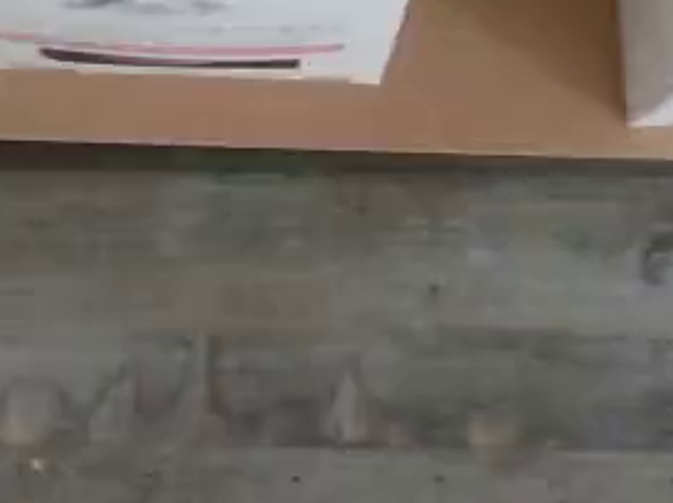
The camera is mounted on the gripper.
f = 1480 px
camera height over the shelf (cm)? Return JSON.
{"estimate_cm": 44.4}
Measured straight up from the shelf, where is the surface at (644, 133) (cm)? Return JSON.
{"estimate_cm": 0.0}
